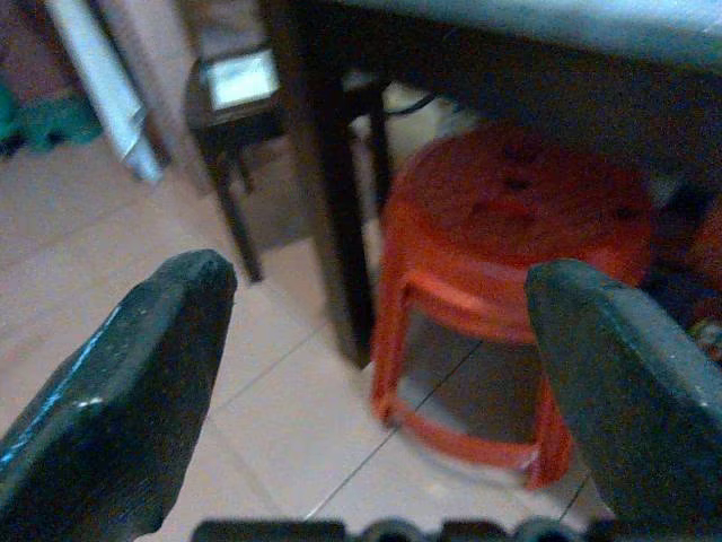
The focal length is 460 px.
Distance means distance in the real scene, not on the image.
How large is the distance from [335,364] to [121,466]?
2.833 ft

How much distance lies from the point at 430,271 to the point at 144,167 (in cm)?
123.5

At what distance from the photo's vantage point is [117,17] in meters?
1.071

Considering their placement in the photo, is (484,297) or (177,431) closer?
(177,431)

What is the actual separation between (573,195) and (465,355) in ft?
1.545

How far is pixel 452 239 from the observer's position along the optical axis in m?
0.469

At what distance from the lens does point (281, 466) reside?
77.9 cm

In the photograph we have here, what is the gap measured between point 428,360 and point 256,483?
0.371 meters

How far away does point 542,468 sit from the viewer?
64.2 centimetres

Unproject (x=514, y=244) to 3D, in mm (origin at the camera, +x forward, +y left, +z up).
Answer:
(448, -151, 18)

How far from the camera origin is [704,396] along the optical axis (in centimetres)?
5.8

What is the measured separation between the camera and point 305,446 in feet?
2.619

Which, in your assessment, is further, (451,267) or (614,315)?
(451,267)

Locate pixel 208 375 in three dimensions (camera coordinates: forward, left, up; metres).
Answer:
(0.085, 0.028, -0.021)

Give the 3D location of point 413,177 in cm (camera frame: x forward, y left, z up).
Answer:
(53.7, -6.2, 10.0)

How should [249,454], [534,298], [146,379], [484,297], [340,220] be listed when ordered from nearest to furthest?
[146,379]
[534,298]
[484,297]
[340,220]
[249,454]

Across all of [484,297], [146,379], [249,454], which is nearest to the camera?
[146,379]

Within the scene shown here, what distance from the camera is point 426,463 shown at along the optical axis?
0.752m

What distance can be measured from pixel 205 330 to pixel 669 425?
0.242 feet

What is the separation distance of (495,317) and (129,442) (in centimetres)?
43.5

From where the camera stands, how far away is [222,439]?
82.6 cm

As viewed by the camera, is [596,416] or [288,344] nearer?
[596,416]

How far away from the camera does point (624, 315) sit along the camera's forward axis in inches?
2.79
